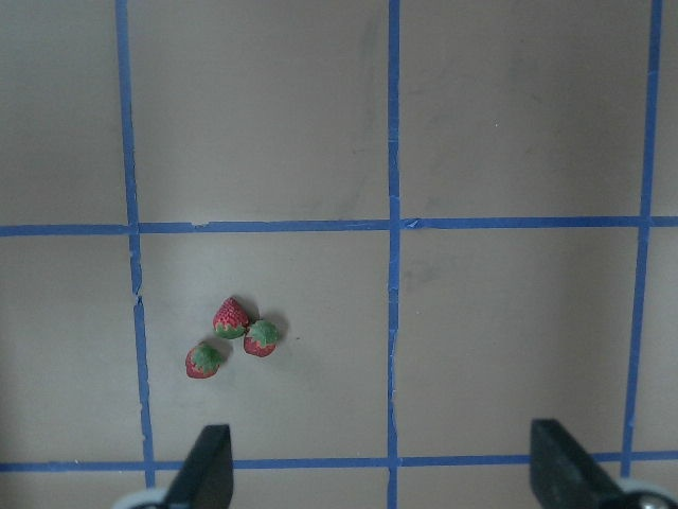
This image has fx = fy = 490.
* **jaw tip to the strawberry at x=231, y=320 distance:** 12.0 in
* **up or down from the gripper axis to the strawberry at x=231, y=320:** down
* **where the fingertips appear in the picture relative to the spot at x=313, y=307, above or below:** below
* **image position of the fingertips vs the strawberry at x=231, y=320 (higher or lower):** lower
